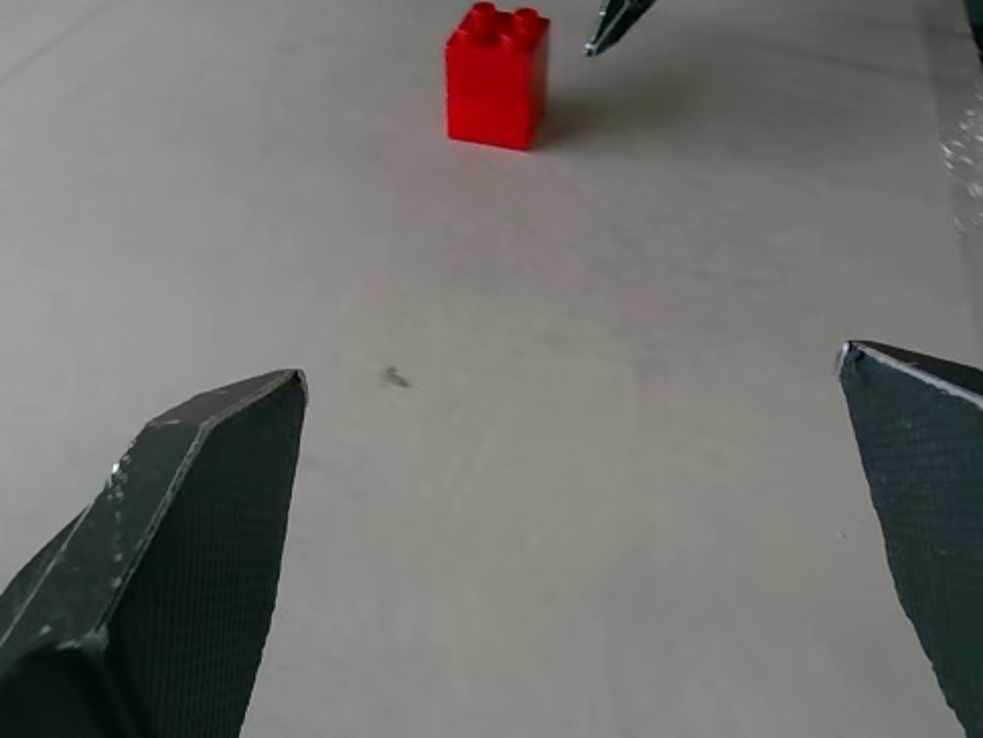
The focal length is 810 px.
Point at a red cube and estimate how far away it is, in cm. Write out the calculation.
Position in the image: (497, 74)
Endpoints: (492, 144), (498, 8)
Size in pixels = sqrt((498 - 492)^2 + (144 - 8)^2) = 136 px
Actual size ≈ 4.5 cm
Depth = focal length * actual size / size in pixels = 810 * 4.5 / 136 = 26.8 cm
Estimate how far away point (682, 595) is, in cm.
16.8
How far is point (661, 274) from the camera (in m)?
0.24
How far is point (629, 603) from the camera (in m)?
0.17
